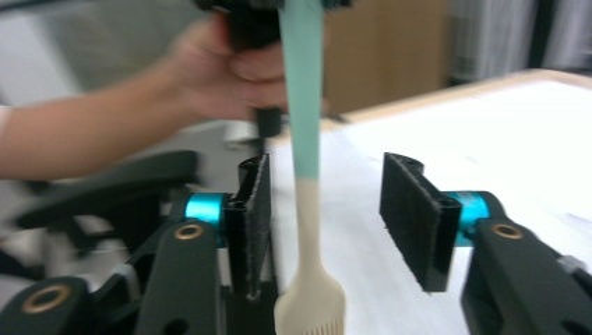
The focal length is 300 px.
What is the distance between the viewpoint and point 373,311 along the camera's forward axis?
22.1 cm

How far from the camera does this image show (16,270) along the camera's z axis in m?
0.414

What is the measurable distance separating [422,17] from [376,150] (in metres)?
1.656

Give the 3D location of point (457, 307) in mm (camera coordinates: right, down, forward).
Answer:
(113, 99, 212)

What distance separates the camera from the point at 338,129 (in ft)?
1.696

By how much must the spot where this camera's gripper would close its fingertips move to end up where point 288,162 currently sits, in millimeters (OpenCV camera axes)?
(-20, -13, 333)

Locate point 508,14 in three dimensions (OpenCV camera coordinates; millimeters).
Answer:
(806, -577, 1139)

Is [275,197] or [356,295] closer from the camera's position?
[356,295]

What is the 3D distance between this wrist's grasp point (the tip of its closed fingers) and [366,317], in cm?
15.4

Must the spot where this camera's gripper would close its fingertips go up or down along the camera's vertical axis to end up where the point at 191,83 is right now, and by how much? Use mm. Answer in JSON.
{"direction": "up", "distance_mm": 71}

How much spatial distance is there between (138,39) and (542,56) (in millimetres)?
2549

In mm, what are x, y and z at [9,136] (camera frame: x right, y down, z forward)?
(-290, -31, 305)

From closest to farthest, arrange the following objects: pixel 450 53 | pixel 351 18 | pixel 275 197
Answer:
pixel 275 197
pixel 351 18
pixel 450 53

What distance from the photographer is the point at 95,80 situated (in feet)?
7.922

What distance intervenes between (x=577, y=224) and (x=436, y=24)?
6.000ft

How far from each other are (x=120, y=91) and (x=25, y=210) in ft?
0.802

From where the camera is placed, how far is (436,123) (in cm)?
46.3

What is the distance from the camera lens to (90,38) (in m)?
2.285

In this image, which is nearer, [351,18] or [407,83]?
[351,18]

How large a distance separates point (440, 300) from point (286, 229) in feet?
0.509

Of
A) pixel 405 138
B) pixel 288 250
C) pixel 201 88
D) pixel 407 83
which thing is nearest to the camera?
pixel 201 88

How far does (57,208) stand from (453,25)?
235.0 cm

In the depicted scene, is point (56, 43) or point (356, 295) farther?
point (56, 43)

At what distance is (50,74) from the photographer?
210.9 cm

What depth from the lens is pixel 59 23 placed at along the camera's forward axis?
2208 mm

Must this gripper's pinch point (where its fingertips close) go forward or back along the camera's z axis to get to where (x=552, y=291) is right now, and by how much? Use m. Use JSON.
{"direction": "back", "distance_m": 0.062}

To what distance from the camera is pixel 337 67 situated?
70.73 inches
